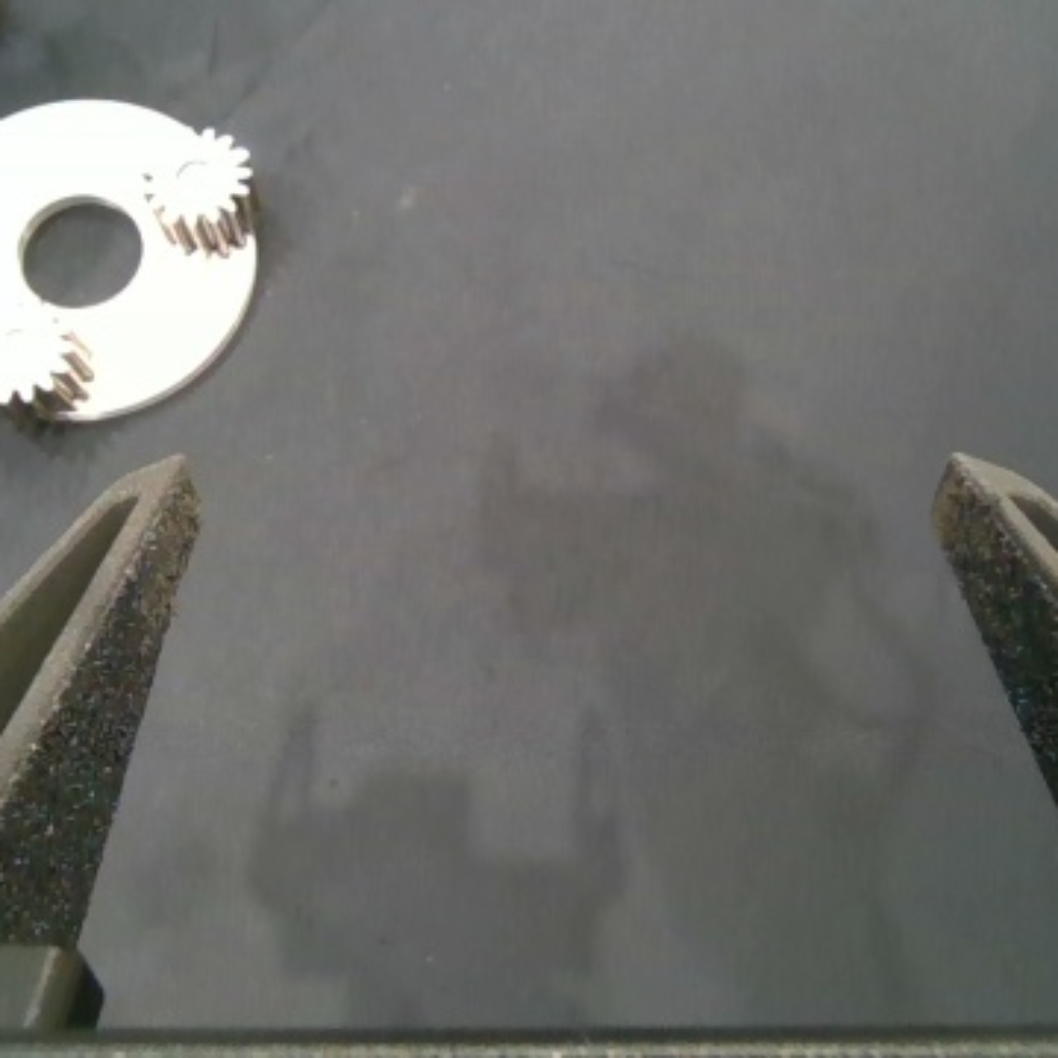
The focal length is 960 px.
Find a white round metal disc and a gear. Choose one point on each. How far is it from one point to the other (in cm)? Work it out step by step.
White round metal disc: pixel (63, 157), depth ≈ 38.8 cm
Gear: pixel (201, 192), depth ≈ 37.2 cm
Gap in the image plane ≈ 6.5 cm
Depth gap = 38.8 - 37.2 = 1.6 cm
Total distance = √(gap in the image plane² + depth gap²) = √(6.5² + 1.6²) = 6.7 cm
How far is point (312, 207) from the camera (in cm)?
39.8
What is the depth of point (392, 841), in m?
0.345
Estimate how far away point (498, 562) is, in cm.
36.9
